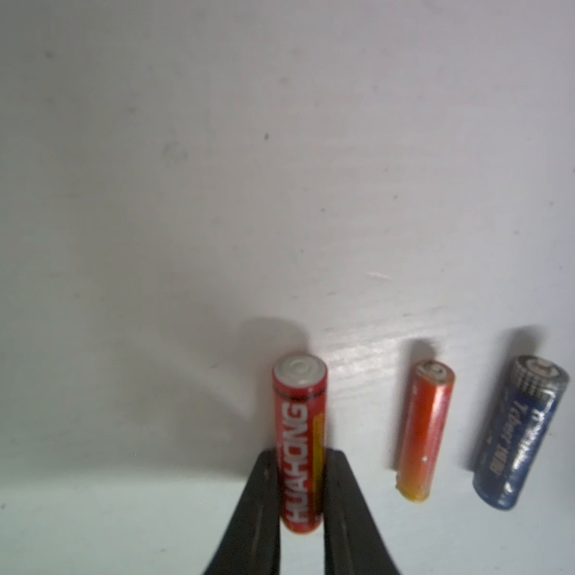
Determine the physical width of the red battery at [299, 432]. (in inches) around 0.5 in
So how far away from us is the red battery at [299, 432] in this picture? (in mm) around 77 mm
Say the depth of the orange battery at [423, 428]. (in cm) around 9.0 cm
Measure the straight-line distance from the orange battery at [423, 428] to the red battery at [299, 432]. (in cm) around 3.7 cm
